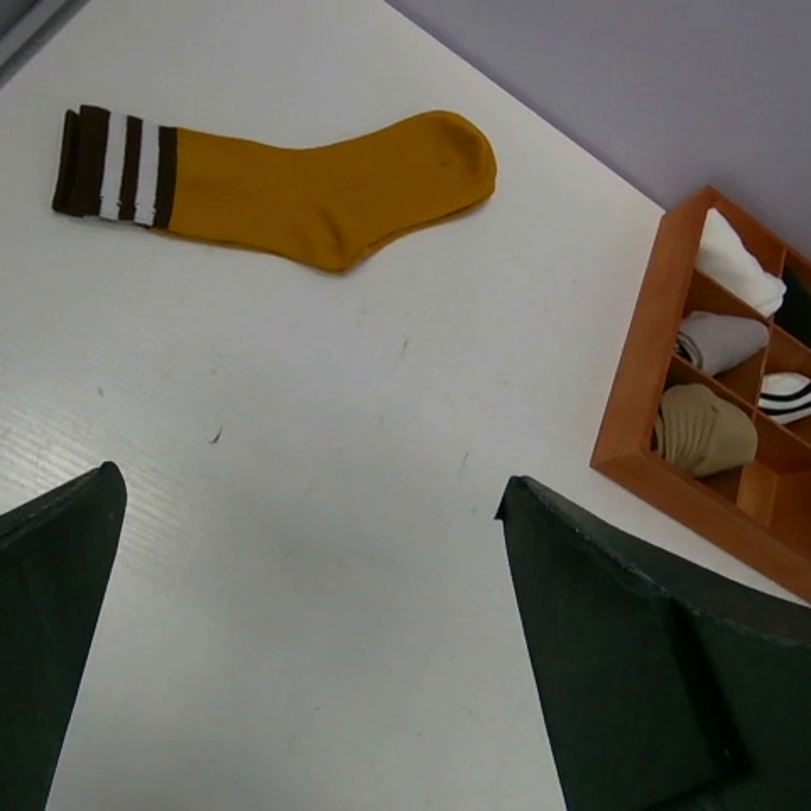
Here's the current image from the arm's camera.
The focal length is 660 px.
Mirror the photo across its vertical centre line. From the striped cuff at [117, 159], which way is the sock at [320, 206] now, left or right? left
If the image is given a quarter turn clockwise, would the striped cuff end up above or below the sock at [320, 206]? above
